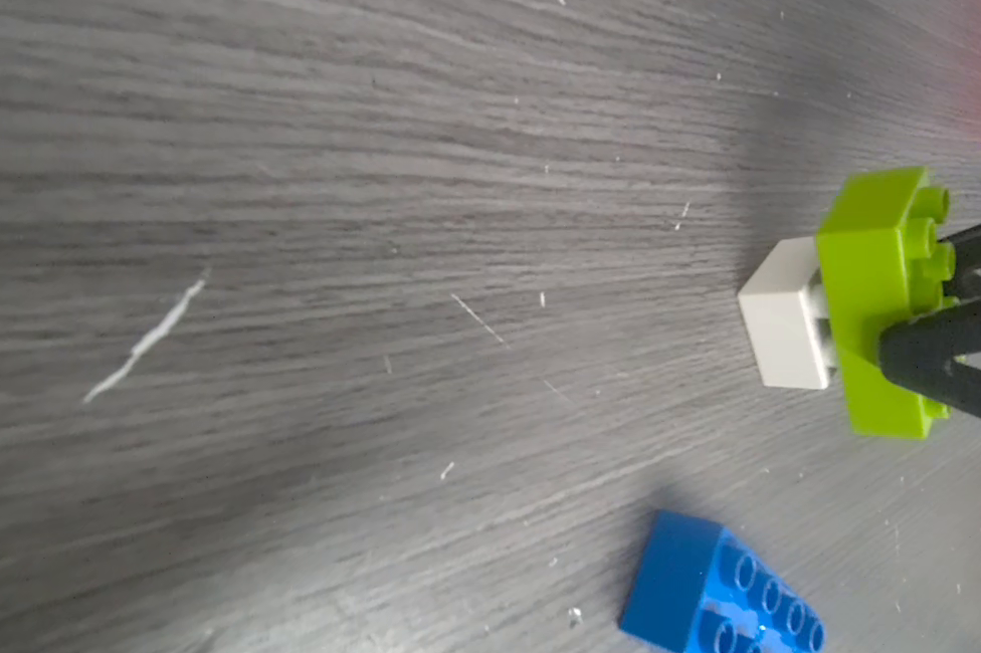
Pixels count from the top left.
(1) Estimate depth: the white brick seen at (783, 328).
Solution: I'd say 19.3 cm.
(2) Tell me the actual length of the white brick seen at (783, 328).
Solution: It's about 4.0 cm long.
